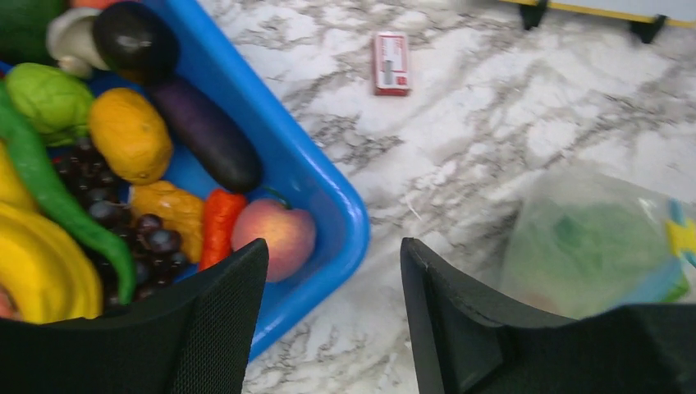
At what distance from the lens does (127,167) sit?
298 millimetres

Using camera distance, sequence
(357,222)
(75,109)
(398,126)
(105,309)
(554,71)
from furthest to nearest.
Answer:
(554,71) → (398,126) → (75,109) → (105,309) → (357,222)

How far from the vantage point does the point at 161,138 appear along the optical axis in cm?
30.9

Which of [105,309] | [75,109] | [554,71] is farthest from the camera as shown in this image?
[554,71]

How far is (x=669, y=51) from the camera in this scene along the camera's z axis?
44.5 cm

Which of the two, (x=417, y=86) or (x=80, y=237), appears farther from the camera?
(x=417, y=86)

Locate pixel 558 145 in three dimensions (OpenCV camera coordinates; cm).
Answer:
(23.8, -6.4, 40.6)

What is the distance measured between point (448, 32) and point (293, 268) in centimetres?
32.4

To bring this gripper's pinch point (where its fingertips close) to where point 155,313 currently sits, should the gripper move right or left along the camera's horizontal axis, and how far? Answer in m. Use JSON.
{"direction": "left", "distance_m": 0.032}

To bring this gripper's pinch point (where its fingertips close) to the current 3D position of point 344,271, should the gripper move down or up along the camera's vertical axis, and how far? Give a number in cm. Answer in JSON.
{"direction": "down", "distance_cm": 2.7}

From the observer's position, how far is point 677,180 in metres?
0.415

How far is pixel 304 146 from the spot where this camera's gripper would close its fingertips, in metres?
0.112

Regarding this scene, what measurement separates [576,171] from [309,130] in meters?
0.305

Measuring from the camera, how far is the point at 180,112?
1.041 ft

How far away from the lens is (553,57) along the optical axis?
0.425 meters

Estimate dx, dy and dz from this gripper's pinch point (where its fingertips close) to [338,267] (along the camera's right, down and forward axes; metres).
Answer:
(-0.001, 0.024, 0.083)

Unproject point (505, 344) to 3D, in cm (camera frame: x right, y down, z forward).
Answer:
(2.4, 2.2, 5.4)

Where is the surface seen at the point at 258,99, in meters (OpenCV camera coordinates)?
(-0.064, -0.070, 0.245)

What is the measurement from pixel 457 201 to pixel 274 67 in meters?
0.245

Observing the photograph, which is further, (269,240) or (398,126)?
(398,126)

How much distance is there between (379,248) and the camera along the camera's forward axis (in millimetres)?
365

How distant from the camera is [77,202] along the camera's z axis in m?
0.290

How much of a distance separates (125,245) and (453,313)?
10.39 inches

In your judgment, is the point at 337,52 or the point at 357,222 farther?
the point at 337,52

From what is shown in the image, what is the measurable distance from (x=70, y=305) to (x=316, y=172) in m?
0.187

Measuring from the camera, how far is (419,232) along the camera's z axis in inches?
14.63

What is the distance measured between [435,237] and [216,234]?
21.6 centimetres
